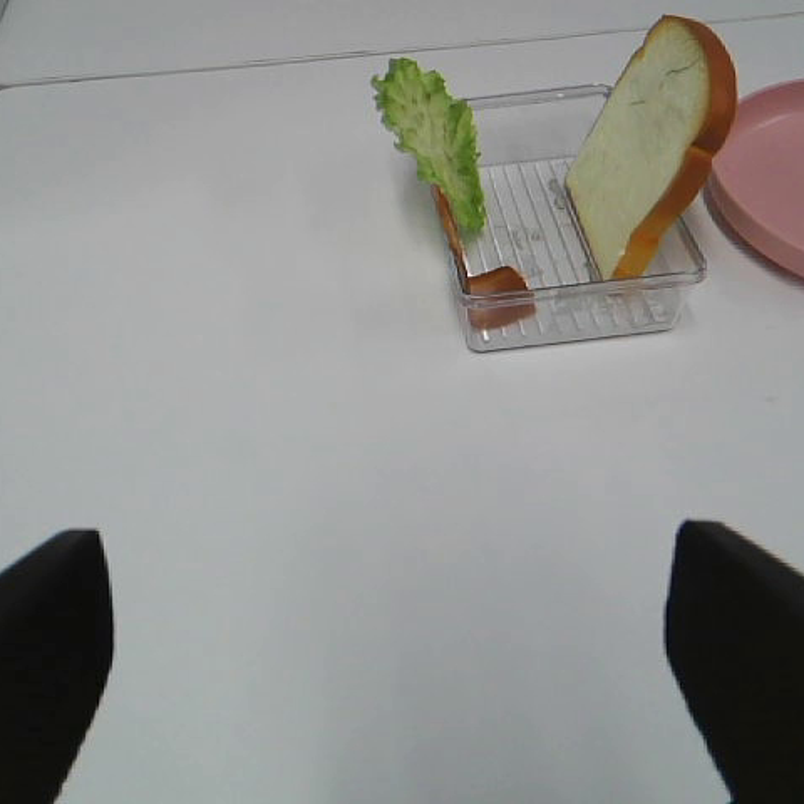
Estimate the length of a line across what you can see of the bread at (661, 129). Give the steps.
True size ~ 13.7 cm
Edges: (593, 257), (713, 34)
Size in pixels = sqrt((713 - 593)**2 + (257 - 34)**2) = 253 px
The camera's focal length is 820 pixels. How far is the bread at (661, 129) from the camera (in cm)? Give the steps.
Depth = focal length * true size / size in pixels = 820 * 13.7 / 253 = 44.4 cm
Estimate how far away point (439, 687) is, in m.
0.352
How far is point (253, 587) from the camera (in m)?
0.385
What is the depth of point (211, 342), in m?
0.488
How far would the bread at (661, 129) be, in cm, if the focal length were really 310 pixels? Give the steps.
Depth = focal length * true size / size in pixels = 310 * 13.7 / 253 = 16.8 cm
